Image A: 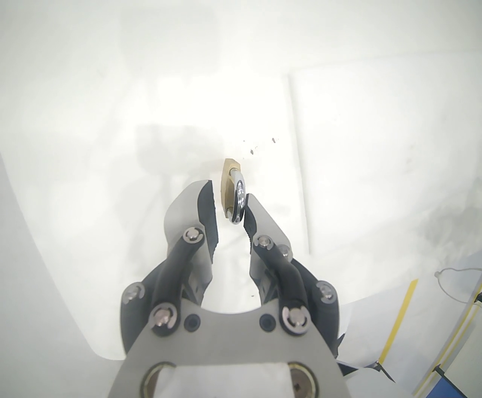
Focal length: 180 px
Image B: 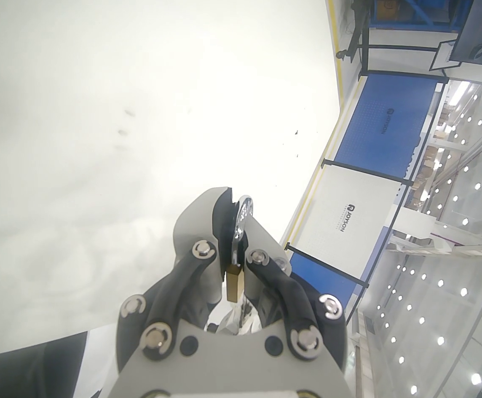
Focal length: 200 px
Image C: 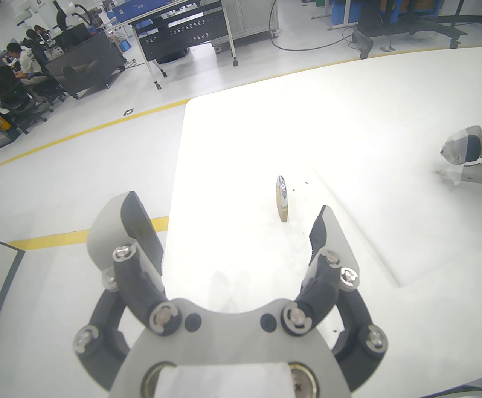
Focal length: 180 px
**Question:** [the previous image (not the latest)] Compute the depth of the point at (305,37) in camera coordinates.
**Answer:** Depth: 34.5 centimetres.

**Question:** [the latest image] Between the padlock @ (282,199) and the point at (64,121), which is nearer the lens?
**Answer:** The padlock @ (282,199) is the nearer one.

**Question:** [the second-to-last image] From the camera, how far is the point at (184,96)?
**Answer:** 20.5 centimetres.

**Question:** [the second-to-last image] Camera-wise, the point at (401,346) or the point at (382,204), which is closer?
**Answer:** The point at (382,204), by the look of it.

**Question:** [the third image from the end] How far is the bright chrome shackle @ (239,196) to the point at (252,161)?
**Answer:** Around 6.6 centimetres, point to point.

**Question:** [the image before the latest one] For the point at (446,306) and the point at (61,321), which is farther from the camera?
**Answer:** It would be the point at (446,306).

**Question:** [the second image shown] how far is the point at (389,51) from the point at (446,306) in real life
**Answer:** About 640.6 centimetres, straight-line.

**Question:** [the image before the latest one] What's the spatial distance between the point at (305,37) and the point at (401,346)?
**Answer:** Around 838.7 centimetres, point to point.

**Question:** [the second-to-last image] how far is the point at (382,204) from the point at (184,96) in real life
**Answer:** It's about 297.0 centimetres.

